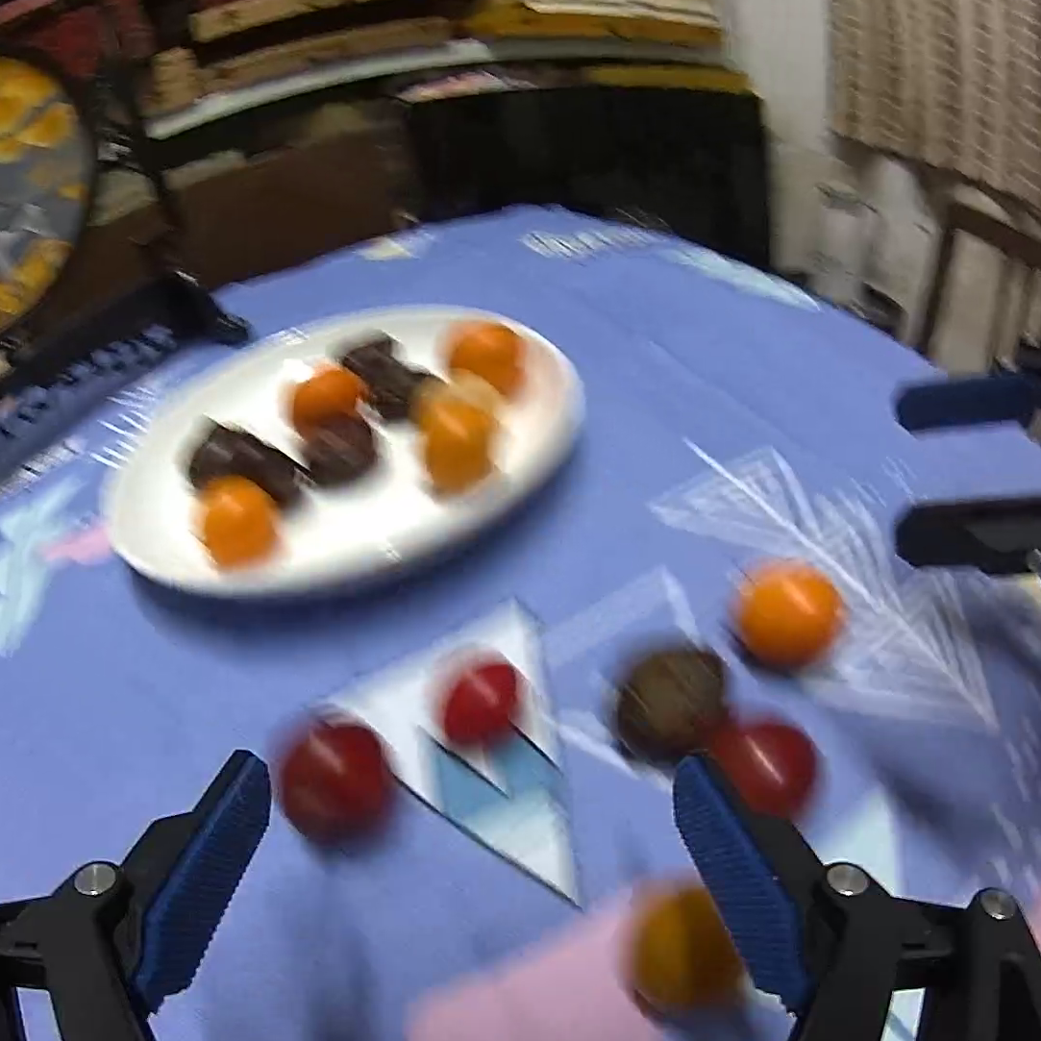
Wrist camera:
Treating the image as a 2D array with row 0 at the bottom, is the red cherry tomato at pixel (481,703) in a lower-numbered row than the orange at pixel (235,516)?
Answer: yes
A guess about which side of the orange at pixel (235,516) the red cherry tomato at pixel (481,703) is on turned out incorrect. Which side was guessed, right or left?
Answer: left
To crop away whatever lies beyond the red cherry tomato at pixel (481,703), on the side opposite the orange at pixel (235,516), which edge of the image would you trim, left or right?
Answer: right
